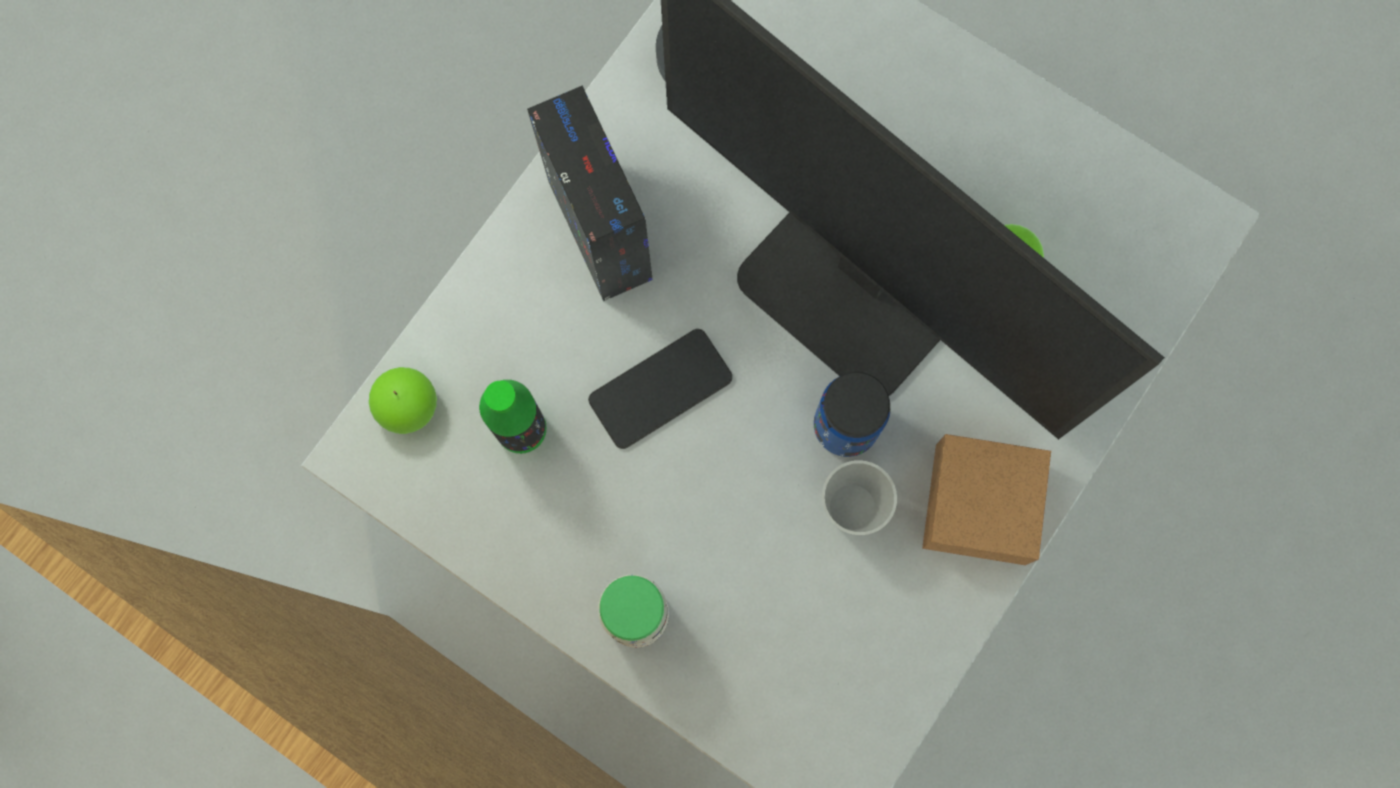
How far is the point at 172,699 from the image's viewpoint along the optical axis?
2.374 metres

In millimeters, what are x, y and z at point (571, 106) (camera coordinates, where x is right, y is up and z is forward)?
(-127, 283, 1427)

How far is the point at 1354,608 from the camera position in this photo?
94.56 inches

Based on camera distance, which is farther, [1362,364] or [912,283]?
[1362,364]

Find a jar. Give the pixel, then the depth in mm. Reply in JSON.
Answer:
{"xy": [633, 610], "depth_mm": 1419}

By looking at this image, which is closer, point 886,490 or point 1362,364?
point 886,490

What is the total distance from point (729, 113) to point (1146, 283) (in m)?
0.522

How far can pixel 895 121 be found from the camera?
1.645 m

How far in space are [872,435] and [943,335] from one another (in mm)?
128

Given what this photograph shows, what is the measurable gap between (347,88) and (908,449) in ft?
4.847

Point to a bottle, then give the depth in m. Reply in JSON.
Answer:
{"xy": [513, 416], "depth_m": 1.429}

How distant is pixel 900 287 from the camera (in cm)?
146.5

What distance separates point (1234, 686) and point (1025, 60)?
114.4 centimetres

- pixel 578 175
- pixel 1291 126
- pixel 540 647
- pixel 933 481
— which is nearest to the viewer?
pixel 578 175

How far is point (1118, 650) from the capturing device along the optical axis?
7.835 ft

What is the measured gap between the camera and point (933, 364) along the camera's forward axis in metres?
1.585

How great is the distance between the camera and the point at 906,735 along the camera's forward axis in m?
1.501

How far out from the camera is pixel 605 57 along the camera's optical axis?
261.3 cm

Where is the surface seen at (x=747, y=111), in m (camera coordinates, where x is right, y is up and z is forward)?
(0.045, 0.270, 1.384)
